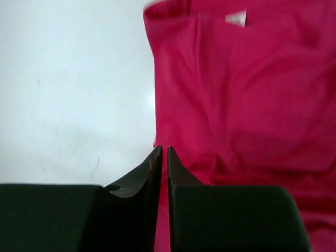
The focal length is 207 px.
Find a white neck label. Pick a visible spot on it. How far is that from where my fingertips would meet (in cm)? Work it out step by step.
Where the fingertips would meet: pixel (164, 150), depth ≈ 14.9 cm
White neck label: pixel (236, 18), depth ≈ 21.3 cm
Ahead = object depth - fingertip depth = 21.3 - 14.9 = 6.4 cm
Right of the fingertips ≈ 7.2 cm
Down from the fingertips ≈ -12.9 cm
Total distance = √(ahead² + right² + down²) = √(6.4² + 7.2² + (-12.9)²) = 16.1 cm
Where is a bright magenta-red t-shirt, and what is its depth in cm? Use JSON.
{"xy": [246, 94], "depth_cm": 21.0}
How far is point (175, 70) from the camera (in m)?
0.245
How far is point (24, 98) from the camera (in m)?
0.398
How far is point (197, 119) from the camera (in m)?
0.238
